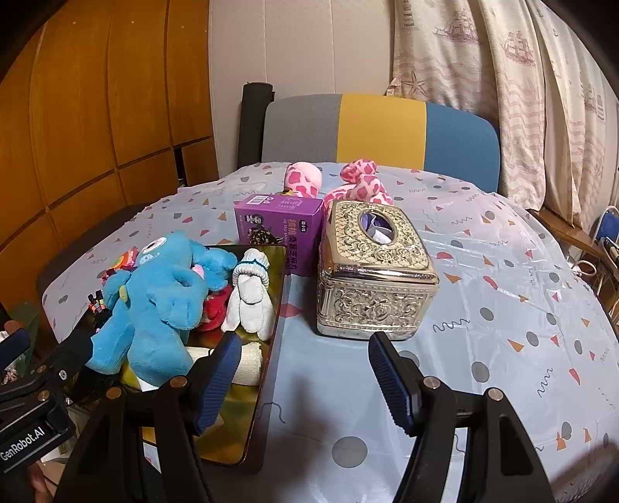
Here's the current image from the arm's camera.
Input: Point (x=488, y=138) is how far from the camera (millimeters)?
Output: 665 mm
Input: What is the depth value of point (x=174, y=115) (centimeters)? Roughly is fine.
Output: 95 cm
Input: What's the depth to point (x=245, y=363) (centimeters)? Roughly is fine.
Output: 20 cm
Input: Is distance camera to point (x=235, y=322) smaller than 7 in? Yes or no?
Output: no
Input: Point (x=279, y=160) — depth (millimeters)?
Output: 1027 mm
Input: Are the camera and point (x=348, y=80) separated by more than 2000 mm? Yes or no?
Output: no
